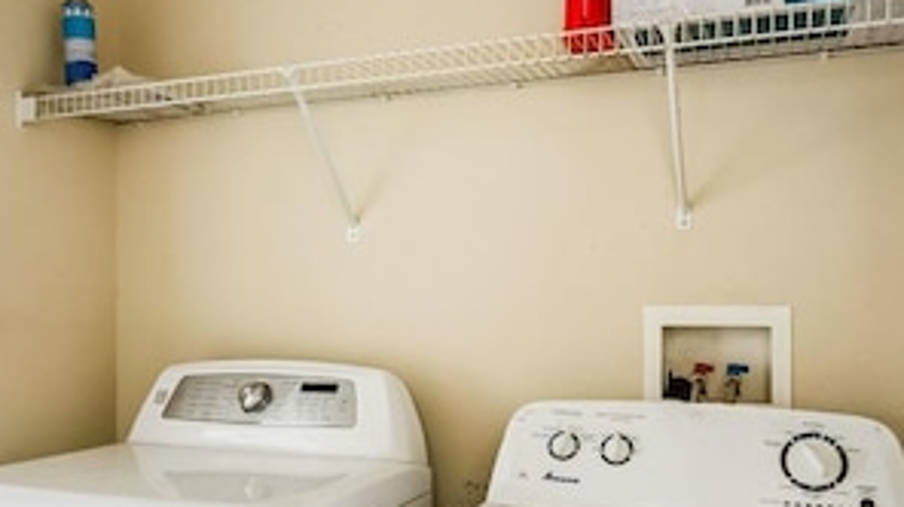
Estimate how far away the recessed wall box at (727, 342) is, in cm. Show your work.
Edges: (641, 355), (792, 355)
Physical size: about 29.9 cm
Size in pixels = 792 - 641 = 151 px
Focal length: about 850 px
Depth = focal length * physical size / size in pixels = 850 * 29.9 / 151 = 168.3 cm
